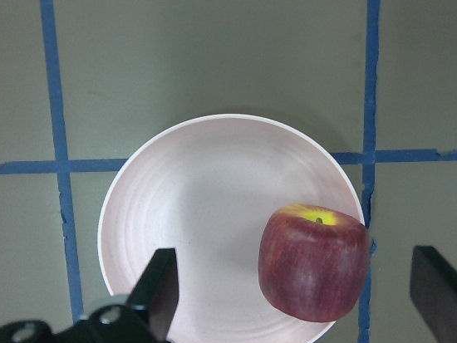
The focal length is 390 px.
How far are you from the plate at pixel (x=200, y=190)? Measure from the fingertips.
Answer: I'd put it at 15.6 centimeters.
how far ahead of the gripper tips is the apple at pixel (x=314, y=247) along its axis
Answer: 7.6 centimeters more.
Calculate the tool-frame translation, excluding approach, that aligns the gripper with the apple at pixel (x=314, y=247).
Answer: It's 1.7 centimeters to the right and 2.8 centimeters down in the gripper's frame.
